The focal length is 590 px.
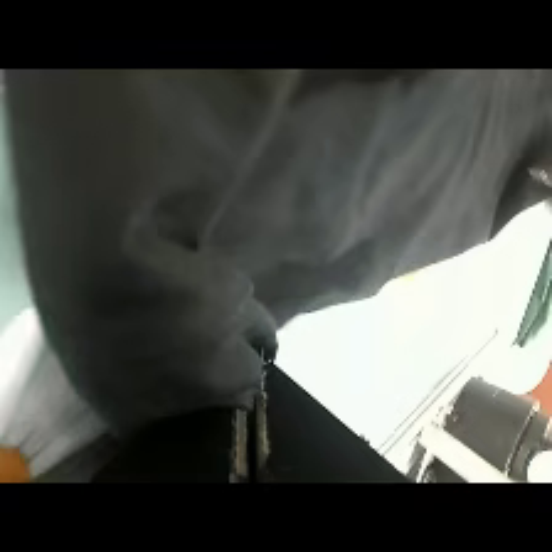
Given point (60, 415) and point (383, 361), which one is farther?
point (383, 361)

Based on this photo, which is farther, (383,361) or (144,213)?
(383,361)

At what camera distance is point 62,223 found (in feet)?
0.514

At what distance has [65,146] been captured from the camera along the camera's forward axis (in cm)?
15.0

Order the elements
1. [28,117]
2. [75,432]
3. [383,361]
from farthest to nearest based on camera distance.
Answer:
1. [383,361]
2. [75,432]
3. [28,117]

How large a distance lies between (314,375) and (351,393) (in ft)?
0.215

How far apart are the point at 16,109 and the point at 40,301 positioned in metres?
0.053

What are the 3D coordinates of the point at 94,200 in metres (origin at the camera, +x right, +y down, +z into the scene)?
(-0.044, -0.023, 0.161)

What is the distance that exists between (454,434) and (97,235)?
1.721 feet

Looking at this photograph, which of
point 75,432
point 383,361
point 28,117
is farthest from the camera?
point 383,361

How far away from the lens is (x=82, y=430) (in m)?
0.196

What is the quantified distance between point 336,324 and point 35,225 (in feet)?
0.664

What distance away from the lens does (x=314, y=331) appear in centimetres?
30.6

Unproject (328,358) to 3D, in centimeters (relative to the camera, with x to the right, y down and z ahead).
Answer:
(4.0, 4.1, 33.4)

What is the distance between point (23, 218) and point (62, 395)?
6.1cm

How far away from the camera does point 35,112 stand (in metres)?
0.141

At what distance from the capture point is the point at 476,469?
0.537 meters

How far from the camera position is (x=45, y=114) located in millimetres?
143

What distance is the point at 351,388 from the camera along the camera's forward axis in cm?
37.9

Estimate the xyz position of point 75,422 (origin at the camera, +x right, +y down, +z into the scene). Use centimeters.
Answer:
(-5.9, 4.5, 19.2)

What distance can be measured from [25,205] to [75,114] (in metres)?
0.026

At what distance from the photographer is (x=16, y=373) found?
0.166 metres
